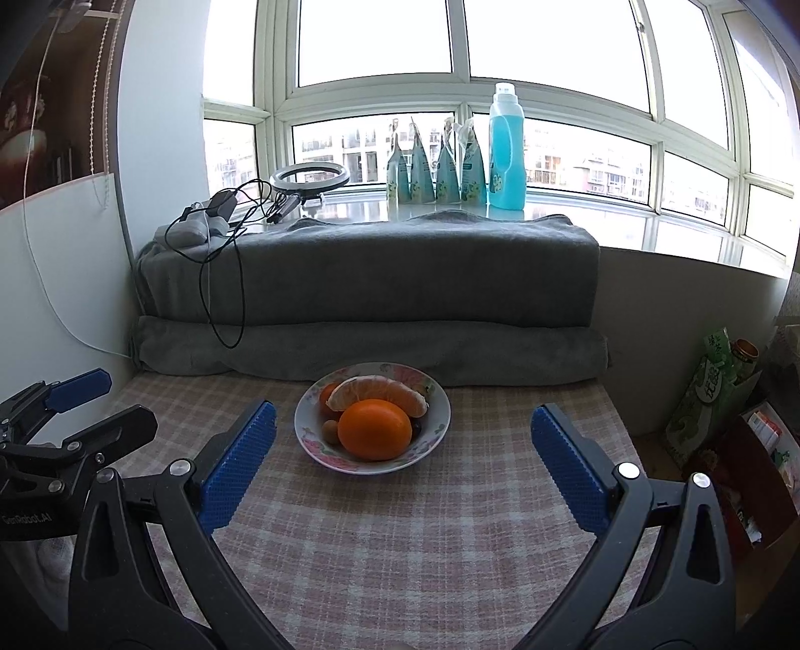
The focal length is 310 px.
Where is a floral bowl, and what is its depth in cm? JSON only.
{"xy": [320, 450], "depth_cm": 29.7}
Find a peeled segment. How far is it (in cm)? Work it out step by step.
Location: (384, 392)
Opposite edges: (331, 391), (424, 398)
Apparent span = √((424 - 331)² + (398 - 391)²) = 93 px
True span ≈ 10.4 cm
Distance from the camera = focal length · true span / apparent span = 310 · 10.4 / 93 = 34.7 cm
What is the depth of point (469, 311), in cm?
42.2
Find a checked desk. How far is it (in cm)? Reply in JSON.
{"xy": [400, 550], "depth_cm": 21.4}
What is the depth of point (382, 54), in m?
0.843
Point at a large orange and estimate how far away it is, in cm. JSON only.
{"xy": [374, 429], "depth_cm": 28.1}
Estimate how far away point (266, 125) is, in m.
0.938
